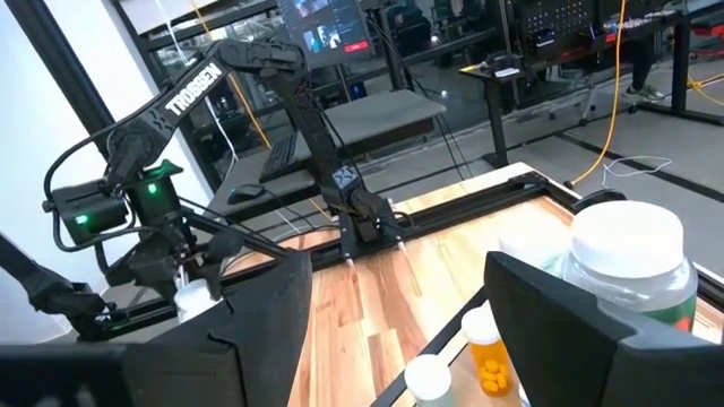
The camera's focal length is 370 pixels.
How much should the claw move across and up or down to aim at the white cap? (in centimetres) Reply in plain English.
Move 2.5 cm right and 11.8 cm down to align with the white cap.
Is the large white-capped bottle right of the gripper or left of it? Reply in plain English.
Looks like right.
